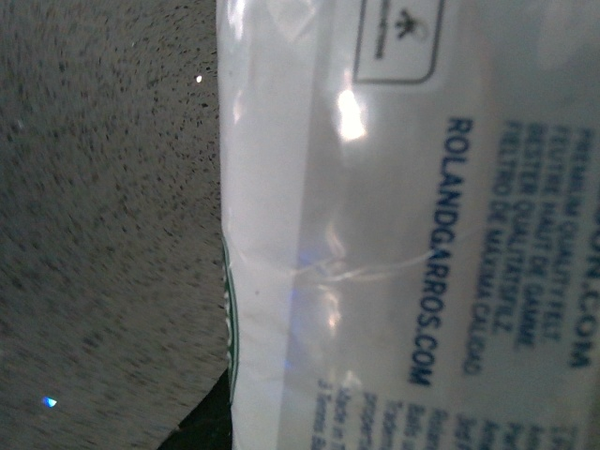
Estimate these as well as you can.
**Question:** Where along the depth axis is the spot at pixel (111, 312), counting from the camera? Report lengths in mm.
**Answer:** 174 millimetres

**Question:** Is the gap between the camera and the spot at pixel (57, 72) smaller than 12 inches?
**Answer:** yes

